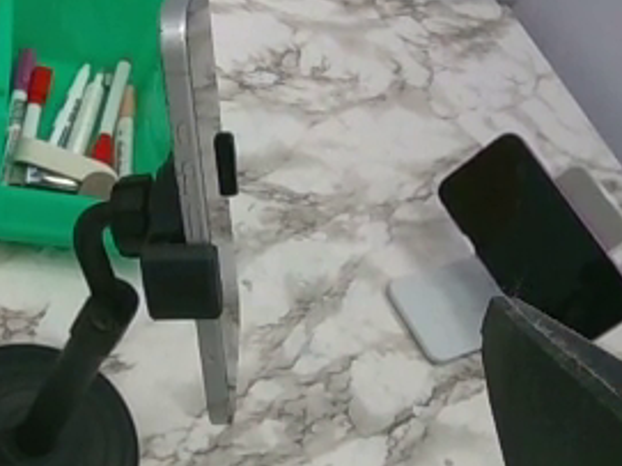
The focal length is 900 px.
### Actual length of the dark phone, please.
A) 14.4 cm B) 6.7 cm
A

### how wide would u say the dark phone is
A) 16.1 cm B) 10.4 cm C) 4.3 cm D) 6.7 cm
D

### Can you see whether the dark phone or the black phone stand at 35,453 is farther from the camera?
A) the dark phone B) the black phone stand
A

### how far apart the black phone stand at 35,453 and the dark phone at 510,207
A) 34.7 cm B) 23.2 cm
A

